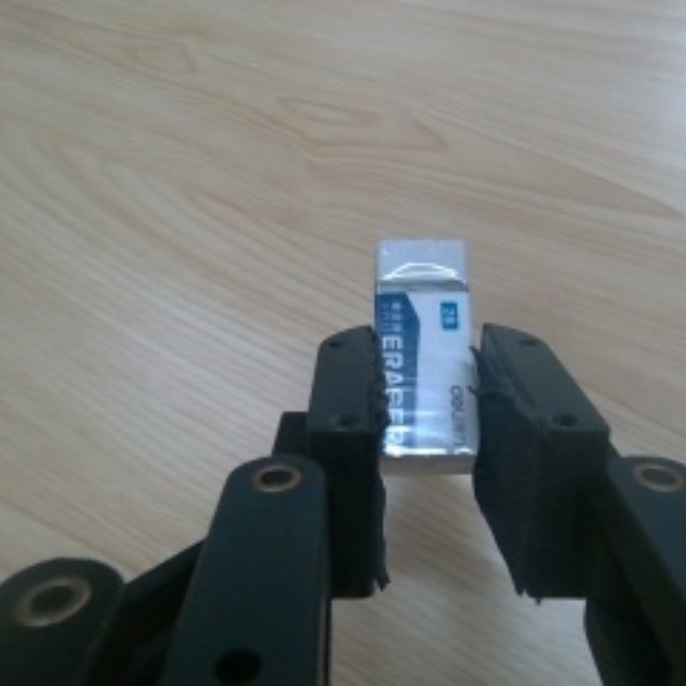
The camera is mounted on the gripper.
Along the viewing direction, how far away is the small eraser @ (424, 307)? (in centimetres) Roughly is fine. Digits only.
10

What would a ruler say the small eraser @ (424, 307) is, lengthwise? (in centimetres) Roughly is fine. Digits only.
4

